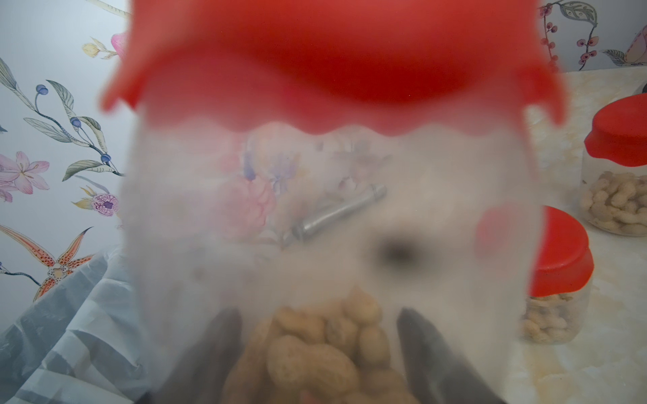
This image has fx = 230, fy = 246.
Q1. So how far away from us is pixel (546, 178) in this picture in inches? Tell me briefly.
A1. 13.5 inches from the camera.

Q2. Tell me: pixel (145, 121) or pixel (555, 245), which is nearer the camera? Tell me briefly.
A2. Pixel (555, 245) is nearer.

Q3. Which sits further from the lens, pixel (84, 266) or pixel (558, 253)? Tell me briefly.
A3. That's pixel (84, 266).

